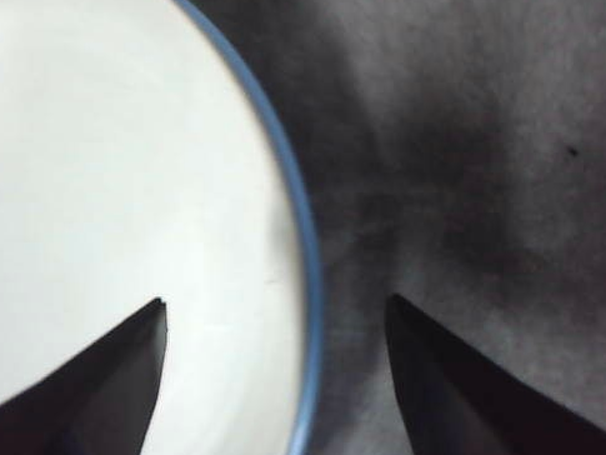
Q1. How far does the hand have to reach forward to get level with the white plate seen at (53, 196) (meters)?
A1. 0.066 meters

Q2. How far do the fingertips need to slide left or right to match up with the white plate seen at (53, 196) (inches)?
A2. 2.9 inches left

